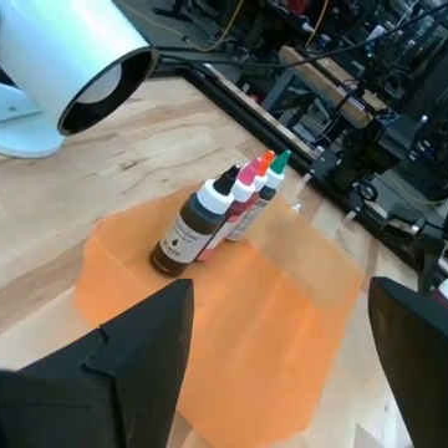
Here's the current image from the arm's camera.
Swiping the white cylinder at (75, 55) toward the gripper: left or right, from the camera's view?
Right.

If a tool sweeps the white cap at (215, 203) rightward in the camera image, does the white cap at (215, 203) get closer to the white cylinder at (75, 55)?
No.

